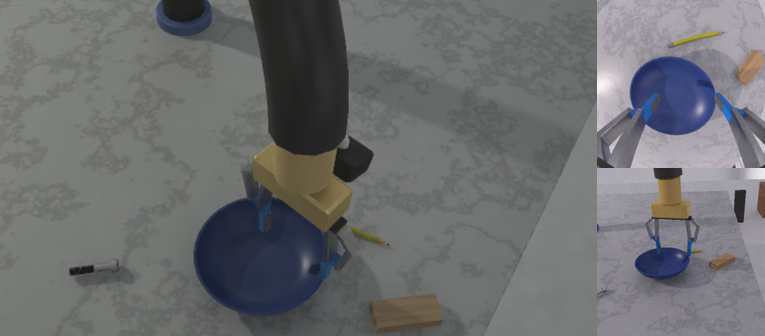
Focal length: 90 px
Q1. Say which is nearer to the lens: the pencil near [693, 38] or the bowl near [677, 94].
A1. the pencil

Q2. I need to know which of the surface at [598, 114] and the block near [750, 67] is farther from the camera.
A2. the surface at [598, 114]

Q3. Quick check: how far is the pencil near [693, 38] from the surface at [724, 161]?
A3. 0.527 m

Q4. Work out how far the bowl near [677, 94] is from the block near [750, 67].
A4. 0.160 m

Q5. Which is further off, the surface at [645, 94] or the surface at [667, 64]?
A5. the surface at [645, 94]

